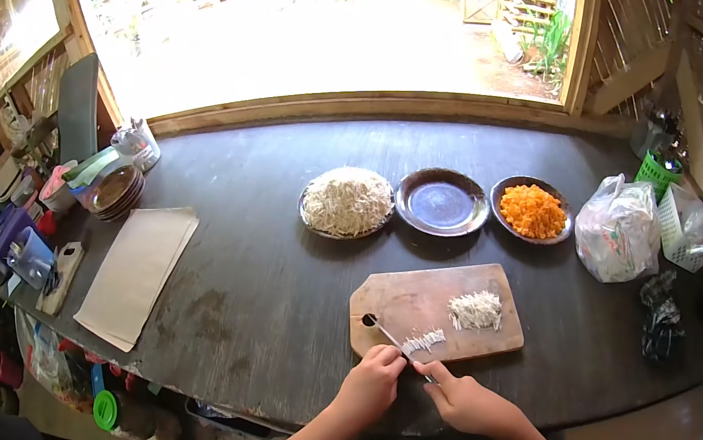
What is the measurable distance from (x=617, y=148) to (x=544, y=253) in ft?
2.011

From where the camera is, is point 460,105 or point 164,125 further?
point 164,125

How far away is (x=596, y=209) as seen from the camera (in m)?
0.446

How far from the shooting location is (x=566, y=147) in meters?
0.744

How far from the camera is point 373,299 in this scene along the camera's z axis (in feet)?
1.606

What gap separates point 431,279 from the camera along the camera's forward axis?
50.4cm

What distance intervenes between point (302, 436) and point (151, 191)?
0.792 meters

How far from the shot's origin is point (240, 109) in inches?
37.30

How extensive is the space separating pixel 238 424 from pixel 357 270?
0.837 metres

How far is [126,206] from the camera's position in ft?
2.402

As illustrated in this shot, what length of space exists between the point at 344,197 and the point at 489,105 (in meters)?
0.550

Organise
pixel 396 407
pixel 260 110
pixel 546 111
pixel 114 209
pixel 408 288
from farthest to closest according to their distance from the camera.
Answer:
pixel 260 110 > pixel 546 111 > pixel 114 209 > pixel 408 288 > pixel 396 407

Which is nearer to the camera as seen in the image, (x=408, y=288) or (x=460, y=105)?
(x=408, y=288)

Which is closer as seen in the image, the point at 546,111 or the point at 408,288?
the point at 408,288

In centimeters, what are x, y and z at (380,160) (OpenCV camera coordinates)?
(6.9, -14.3, 74.7)

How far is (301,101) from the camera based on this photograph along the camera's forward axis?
928 mm

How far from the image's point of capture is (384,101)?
87.6 cm

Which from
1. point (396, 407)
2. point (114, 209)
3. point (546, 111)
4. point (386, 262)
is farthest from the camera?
point (546, 111)

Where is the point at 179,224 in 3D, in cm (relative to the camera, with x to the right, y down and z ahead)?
(-40.9, 0.7, 67.8)

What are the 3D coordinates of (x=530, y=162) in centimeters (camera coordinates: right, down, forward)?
(45.8, -15.0, 71.1)

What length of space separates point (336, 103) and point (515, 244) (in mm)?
644

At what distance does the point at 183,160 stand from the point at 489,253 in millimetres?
881

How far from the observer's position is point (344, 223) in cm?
57.7
